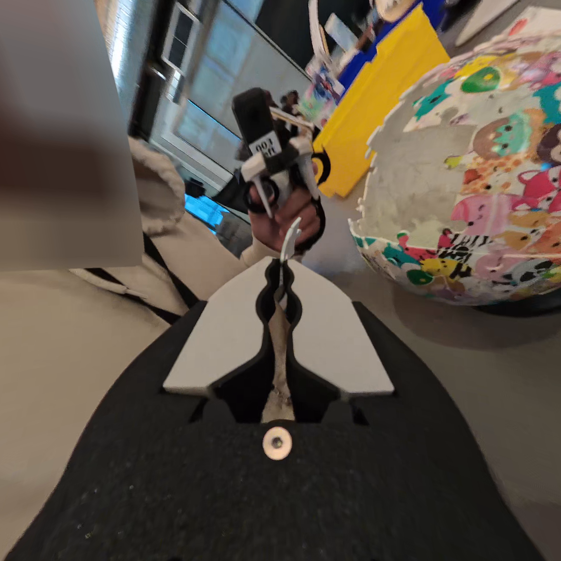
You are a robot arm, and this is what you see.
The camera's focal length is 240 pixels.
distance camera the yellow board @ x=373, y=100
(in m) Reply in plain English. Answer: The yellow board @ x=373, y=100 sits about 0.413m away.
Estimate the camera's range to the half-built puzzle ball @ x=485, y=188. (in m) Reply in plain English. Answer: 0.086m.
Who's closer to the camera, the surface at x=463, y=110 or the surface at x=274, y=38? Reply in plain English. Answer: The surface at x=463, y=110.
For my depth test, please say which of the surface at x=203, y=192 and the surface at x=309, y=336 is the farther object. Reply in plain English. Answer: I'd go with the surface at x=203, y=192.
